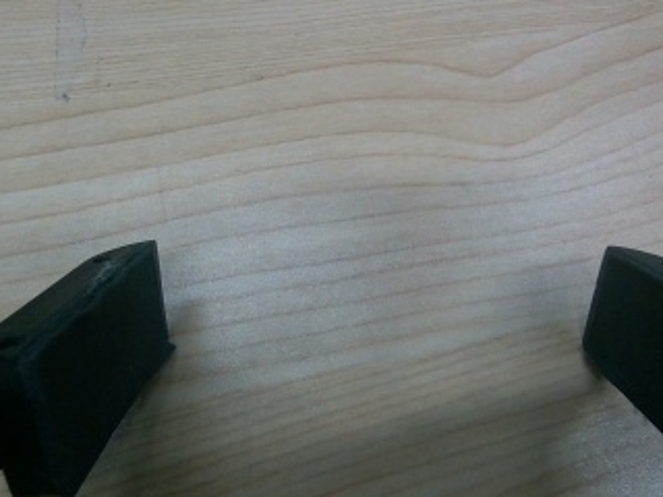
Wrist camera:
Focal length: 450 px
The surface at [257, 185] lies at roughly 11.4 cm from the camera.
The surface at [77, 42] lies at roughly 13.6 cm from the camera.
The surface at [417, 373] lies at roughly 9.5 cm from the camera.
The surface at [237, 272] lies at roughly 10.4 cm from the camera.
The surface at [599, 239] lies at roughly 10.8 cm from the camera.
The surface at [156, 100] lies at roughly 12.6 cm from the camera.
